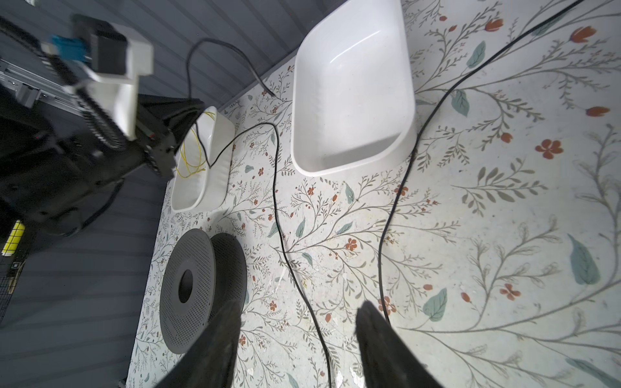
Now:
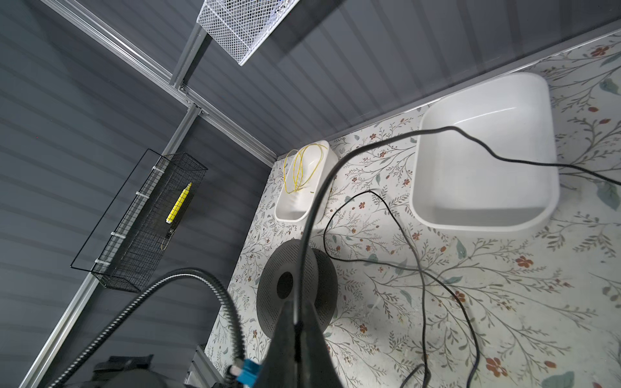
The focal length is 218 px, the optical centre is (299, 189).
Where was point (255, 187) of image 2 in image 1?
[157, 180]
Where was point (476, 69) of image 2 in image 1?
out of view
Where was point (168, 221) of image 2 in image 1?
[6, 253]
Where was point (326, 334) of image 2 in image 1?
[241, 323]
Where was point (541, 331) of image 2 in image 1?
[419, 256]
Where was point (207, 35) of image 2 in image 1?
out of view
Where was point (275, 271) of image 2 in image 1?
[175, 272]
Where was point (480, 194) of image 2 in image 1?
[361, 130]
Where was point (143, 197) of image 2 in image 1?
out of view
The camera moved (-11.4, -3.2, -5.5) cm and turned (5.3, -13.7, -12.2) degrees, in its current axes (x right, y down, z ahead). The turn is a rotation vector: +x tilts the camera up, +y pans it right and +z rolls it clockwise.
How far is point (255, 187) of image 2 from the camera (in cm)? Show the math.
Same point in image 1: (157, 180)
Lens distortion: small
Without the rotation = (157, 180) rotated by (-5.3, 13.7, 12.2) degrees = (225, 179)
Shift in x = 225 - 255 = -30 px
Pixels from centre = 225 - 299 = -74 px
Depth = (focal length × move right - pixels from centre × move ahead) / shift = (218 × (-11.4) - (-74) × (-5.5)) / (-30) = (-2485.2 - 407) / (-30) = -2892.2 / (-30) = 96.4 cm
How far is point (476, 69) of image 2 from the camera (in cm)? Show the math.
Same point in image 1: out of view, so can't triangulate
Depth ≈ 46.1 cm
